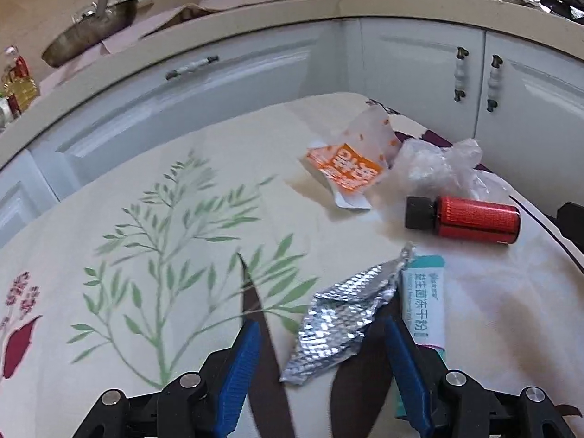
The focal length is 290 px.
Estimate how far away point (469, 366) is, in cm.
10.9
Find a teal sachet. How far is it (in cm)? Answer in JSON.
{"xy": [425, 304], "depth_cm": 12.7}
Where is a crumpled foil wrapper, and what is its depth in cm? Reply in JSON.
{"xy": [341, 318], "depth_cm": 12.5}
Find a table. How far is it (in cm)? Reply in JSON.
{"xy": [133, 295], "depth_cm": 15.8}
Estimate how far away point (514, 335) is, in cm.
11.4
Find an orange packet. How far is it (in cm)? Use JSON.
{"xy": [346, 170], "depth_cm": 19.1}
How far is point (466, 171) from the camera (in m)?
0.160
